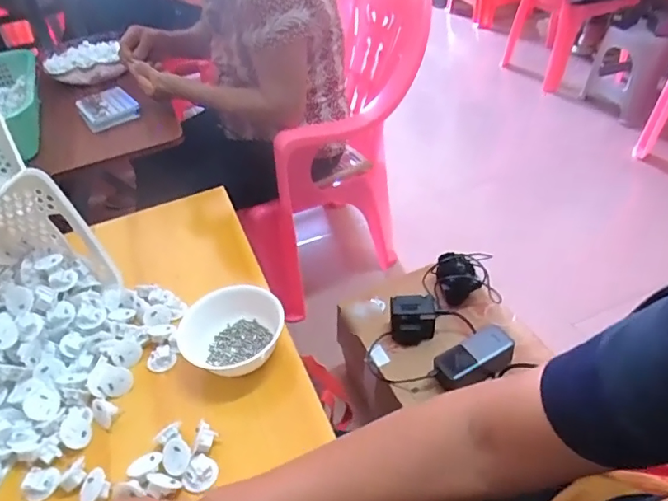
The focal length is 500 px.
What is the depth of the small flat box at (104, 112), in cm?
103.5
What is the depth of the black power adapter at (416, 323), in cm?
88.6
